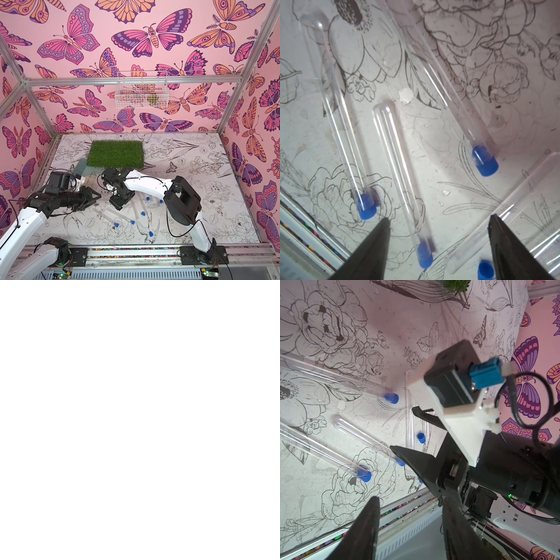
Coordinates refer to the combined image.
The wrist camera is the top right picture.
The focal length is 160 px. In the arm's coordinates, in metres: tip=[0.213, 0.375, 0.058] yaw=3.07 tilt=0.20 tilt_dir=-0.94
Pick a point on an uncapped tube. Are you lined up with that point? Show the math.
Uncapped tube: at (510, 210)
Going straight down, the gripper lands at: (448, 179)
Offset right in the picture ≈ 0.057 m
Offset up in the picture ≈ -0.024 m
Picture right, in the arm's axes = (cos(yaw), sin(yaw)) = (cos(3.07), sin(3.07)) = (-0.997, 0.072)
Picture up, in the arm's axes = (-sin(yaw), cos(yaw)) = (-0.072, -0.997)
Move = offset right × picture right + offset up × picture up = 0.057 × (-0.997, 0.072) + (-0.024) × (-0.072, -0.997) = (-0.055, 0.028) m
New position = tip + move = (0.213, 0.375) + (-0.055, 0.028) = (0.158, 0.403) m
Distance to move = √((-0.055)² + 0.028²) = 0.062 m
Lined up (within 0.02 m)? 0.062 ≥ 0.02, so no
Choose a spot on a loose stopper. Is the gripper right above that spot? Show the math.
Loose stopper: at (485, 268)
Going straight down, the gripper lands at: (448, 179)
Offset right in the picture ≈ 0.041 m
Offset up in the picture ≈ -0.093 m
Picture right, in the arm's axes = (cos(yaw), sin(yaw)) = (cos(3.07), sin(3.07)) = (-0.997, 0.072)
Picture up, in the arm's axes = (-sin(yaw), cos(yaw)) = (-0.072, -0.997)
Move = offset right × picture right + offset up × picture up = 0.041 × (-0.997, 0.072) + (-0.093) × (-0.072, -0.997) = (-0.034, 0.096) m
New position = tip + move = (0.213, 0.375) + (-0.034, 0.096) = (0.179, 0.471) m
Distance to move = √((-0.034)² + 0.096²) = 0.102 m
Lined up (within 0.02 m)? 0.102 ≥ 0.02, so no
